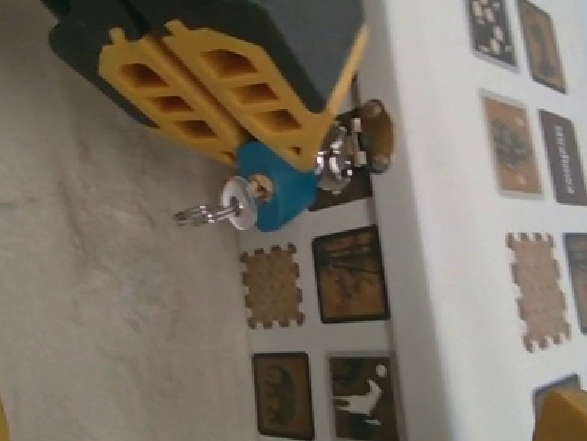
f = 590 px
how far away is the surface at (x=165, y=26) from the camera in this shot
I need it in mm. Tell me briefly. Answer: Somewhere near 112 mm.
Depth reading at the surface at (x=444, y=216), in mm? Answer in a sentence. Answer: The surface at (x=444, y=216) sits about 175 mm away.
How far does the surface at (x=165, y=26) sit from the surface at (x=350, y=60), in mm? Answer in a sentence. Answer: That's roughly 49 mm.
